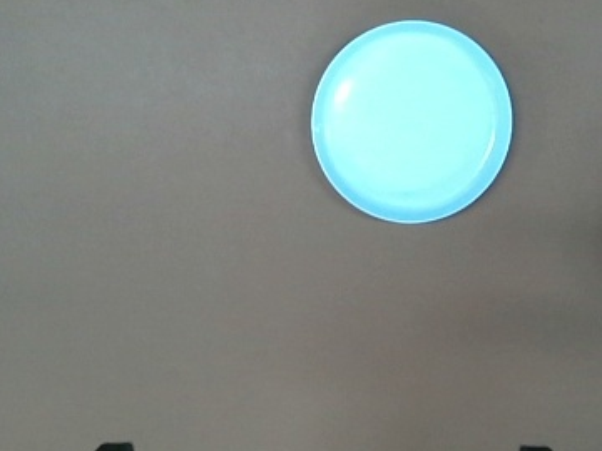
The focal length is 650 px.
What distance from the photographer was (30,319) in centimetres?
70.2

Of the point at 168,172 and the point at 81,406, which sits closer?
the point at 168,172

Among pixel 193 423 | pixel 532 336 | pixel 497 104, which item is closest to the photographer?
pixel 497 104

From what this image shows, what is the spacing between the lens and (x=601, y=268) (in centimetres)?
60.7

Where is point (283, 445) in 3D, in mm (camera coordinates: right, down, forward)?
(-18, 231, 682)

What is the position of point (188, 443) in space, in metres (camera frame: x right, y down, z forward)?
(-0.118, 0.232, 0.697)

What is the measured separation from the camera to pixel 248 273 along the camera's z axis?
0.660 meters

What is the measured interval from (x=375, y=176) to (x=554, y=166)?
0.564ft

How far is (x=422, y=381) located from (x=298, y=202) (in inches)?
8.69

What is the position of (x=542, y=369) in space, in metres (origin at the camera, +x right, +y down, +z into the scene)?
(0.244, 0.146, 0.630)

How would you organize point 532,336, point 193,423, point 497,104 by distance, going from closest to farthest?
point 497,104, point 532,336, point 193,423

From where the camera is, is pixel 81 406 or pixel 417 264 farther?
pixel 81 406

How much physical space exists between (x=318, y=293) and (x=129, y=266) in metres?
0.194

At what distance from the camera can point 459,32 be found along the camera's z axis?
1.897ft

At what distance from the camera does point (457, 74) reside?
1.951ft

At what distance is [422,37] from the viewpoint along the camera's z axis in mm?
592

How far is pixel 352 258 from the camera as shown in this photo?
642 mm

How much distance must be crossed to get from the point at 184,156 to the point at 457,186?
26.7 centimetres

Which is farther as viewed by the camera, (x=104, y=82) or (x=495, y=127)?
(x=104, y=82)

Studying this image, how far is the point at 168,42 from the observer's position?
63.9cm

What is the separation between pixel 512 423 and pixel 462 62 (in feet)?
1.195

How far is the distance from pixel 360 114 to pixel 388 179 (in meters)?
0.068

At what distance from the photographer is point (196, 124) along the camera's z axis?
0.646 m
